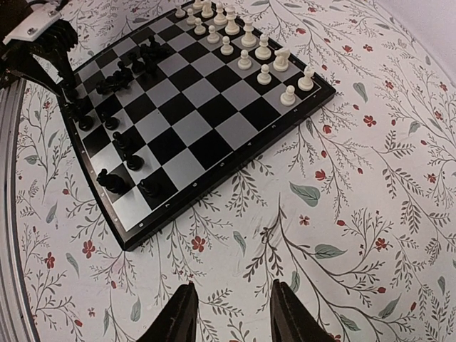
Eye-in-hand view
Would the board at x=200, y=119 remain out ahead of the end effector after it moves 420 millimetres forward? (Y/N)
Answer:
N
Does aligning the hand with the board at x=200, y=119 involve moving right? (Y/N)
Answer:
N
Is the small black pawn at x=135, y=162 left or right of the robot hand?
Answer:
left
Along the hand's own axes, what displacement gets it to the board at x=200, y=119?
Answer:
left by 3.0 centimetres, up by 2.9 centimetres and forward by 18.3 centimetres
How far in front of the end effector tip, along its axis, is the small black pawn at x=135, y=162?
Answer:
14.9 centimetres
